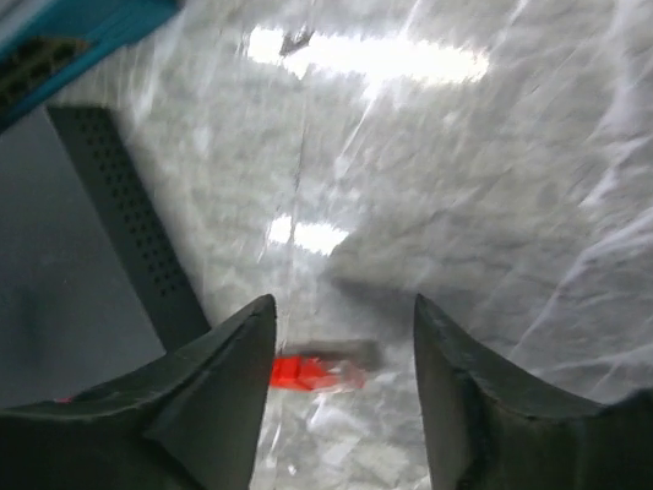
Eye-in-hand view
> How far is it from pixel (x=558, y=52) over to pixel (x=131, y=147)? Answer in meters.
0.150 meters.
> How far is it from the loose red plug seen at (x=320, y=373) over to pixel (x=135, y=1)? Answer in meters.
0.133 meters.
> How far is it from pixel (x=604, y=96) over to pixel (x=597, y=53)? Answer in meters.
0.011 meters.
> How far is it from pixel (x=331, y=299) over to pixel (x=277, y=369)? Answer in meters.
0.035 meters.
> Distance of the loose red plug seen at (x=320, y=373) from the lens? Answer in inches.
6.9 inches.
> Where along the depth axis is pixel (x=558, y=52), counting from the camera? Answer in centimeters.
12.0 centimeters.
